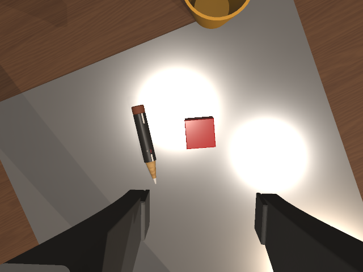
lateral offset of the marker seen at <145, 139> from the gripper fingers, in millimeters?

65mm left

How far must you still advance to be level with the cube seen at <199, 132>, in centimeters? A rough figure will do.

29cm

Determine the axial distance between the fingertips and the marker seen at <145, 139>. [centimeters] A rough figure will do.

31cm

